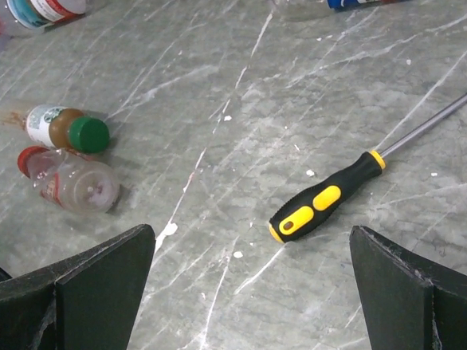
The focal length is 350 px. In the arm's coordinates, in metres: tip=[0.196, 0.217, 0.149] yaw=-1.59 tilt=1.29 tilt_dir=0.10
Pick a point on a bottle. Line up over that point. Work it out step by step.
Bottle: pixel (76, 183)
Going straight down, the gripper lands at: (328, 276)
Offset right in the image ~ -0.222 m
Offset up in the image ~ 0.091 m
Image right, in the arm's axes = (cos(yaw), sin(yaw)) = (cos(-1.59), sin(-1.59)) = (-0.019, -1.000)
Image up, in the arm's axes = (-sin(yaw), cos(yaw)) = (1.000, -0.019)
Move = offset right * image right + offset up * image up = -0.222 * (-0.019, -1.000) + 0.091 * (1.000, -0.019) = (0.095, 0.220) m
Target = tip + move = (0.196, 0.217) + (0.095, 0.220) = (0.291, 0.437) m
Length of the move = sqrt(0.095**2 + 0.220**2) = 0.240 m
Lined up to begin with (within 0.02 m)? 0.240 >= 0.02, so no
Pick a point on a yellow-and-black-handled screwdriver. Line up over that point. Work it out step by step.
Yellow-and-black-handled screwdriver: pixel (307, 210)
Going straight down, the gripper lands at: (328, 276)
Offset right in the image ~ -0.007 m
Offset up in the image ~ 0.046 m
Image right, in the arm's axes = (cos(yaw), sin(yaw)) = (cos(-1.59), sin(-1.59)) = (-0.019, -1.000)
Image up, in the arm's axes = (-sin(yaw), cos(yaw)) = (1.000, -0.019)
Move = offset right * image right + offset up * image up = -0.007 * (-0.019, -1.000) + 0.046 * (1.000, -0.019) = (0.046, 0.006) m
Target = tip + move = (0.196, 0.217) + (0.046, 0.006) = (0.242, 0.223) m
Length of the move = sqrt(0.046**2 + 0.006**2) = 0.046 m
Lined up to begin with (within 0.02 m)? 0.046 >= 0.02, so no
